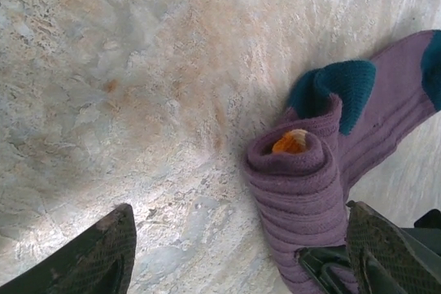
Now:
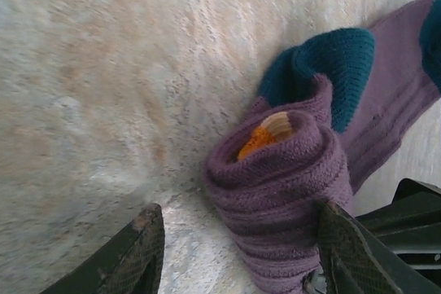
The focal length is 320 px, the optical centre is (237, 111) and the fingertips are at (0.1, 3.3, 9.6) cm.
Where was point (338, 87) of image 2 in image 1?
[346, 102]
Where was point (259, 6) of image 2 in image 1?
[295, 50]
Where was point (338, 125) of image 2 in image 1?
[344, 129]
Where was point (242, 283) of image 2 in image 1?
[256, 249]
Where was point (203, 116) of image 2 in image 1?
[248, 123]
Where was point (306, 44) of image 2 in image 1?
[324, 69]
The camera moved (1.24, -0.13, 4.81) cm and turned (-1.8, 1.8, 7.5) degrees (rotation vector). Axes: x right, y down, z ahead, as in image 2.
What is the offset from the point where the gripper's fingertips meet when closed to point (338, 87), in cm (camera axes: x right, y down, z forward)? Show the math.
Same point in image 1: (346, 102)
Lens distortion: small
Without the rotation = (346, 102) rotated by (1.8, -1.8, -7.5) degrees = (332, 79)
Disparity in y = 79 − 87 = -8 px, too small to triangulate
Estimated depth ≈ 12.2 cm
Right of the camera = (x − centre x) × depth / focal length = (338 − 237) × 12.2 / 320 = 3.9 cm
Down from the camera = (y − centre y) × depth / focal length = (87 − 111) × 12.2 / 320 = -0.9 cm
Offset = (right, down, depth) − fingertips = (3.9, -0.9, 12.2) − (0.1, 3.3, 9.6) = (3.8, -4.2, 2.6) cm
Would closing now pinch that exact spot? no
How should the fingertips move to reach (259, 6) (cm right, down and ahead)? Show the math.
Same point in image 1: (295, 50)
Lens distortion: small
Without the rotation = (295, 50) rotated by (1.8, -1.8, -7.5) degrees = (276, 33)
Disparity in y = 33 − 6 = 27 px
Pixels from centre = 33 − 111 = -78 px
Depth = (focal length × move down − pixels from centre × move ahead) / disparity = (320 × (-0.13) − (-78) × 4.81) / 27 = (-41.6 − (-375.18)) / 27 = 333.58 / 27 = 12.4 cm
Right of the camera = (x − centre x) × depth / focal length = (259 − 237) × 12.4 / 320 = 0.9 cm
Down from the camera = (y − centre y) × depth / focal length = (6 − 111) × 12.4 / 320 = -4.1 cm
Offset = (right, down, depth) − fingertips = (0.9, -4.1, 12.4) − (0.1, 3.3, 9.6) = (0.8, -7.4, 2.8) cm
Would closing now pinch that exact spot? no
